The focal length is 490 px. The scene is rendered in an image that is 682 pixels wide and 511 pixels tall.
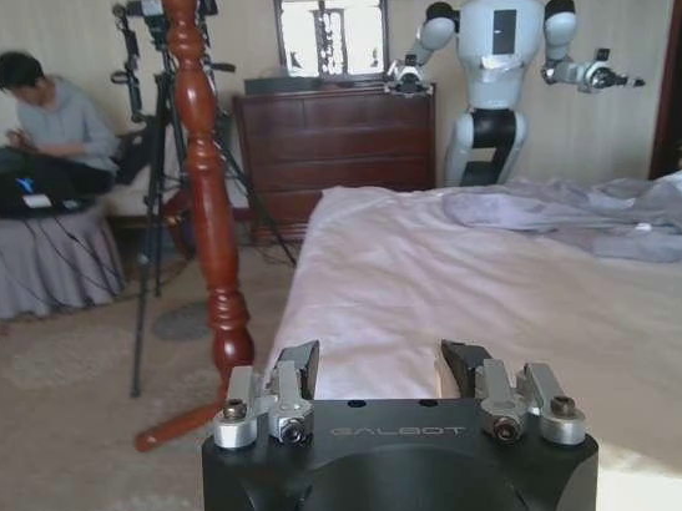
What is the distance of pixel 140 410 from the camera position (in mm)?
1601

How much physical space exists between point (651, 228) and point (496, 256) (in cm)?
30.6

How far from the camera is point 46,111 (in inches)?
102.67

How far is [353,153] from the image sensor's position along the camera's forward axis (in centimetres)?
294.3

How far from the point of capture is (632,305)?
0.743 metres

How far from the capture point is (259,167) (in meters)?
2.964

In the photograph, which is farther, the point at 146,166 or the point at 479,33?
the point at 146,166

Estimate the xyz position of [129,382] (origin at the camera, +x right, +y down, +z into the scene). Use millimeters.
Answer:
(-745, 446, 1756)

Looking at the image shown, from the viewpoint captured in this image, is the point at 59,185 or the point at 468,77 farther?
the point at 59,185

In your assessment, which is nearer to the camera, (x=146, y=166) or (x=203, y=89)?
(x=203, y=89)

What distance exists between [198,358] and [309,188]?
4.736 feet

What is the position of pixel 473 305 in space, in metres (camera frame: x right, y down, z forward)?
(0.210, 0.080, 0.773)

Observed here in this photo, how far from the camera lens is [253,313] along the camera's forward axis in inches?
86.64

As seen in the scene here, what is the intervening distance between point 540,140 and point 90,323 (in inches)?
115.90

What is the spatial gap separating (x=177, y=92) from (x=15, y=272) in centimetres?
168.0

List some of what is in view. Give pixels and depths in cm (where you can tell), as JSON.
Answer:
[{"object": "dark dresser", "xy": [334, 145], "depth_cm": 292.2}, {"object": "tripod", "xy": [155, 201]}]

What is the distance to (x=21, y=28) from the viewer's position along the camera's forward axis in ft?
10.499

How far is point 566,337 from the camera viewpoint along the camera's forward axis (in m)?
0.662
